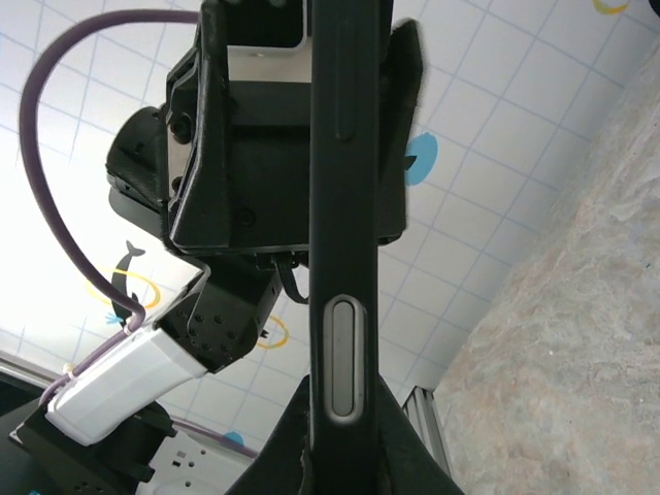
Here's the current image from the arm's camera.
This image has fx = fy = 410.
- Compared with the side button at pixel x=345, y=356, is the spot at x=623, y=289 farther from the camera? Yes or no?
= Yes
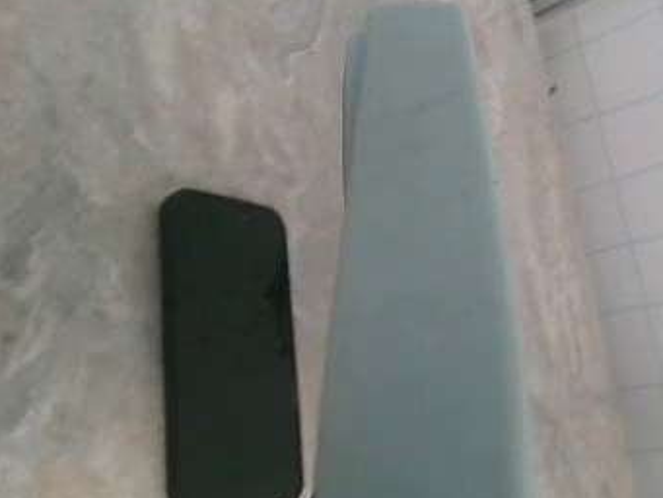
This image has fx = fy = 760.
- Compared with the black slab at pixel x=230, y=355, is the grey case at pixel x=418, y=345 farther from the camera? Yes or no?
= No
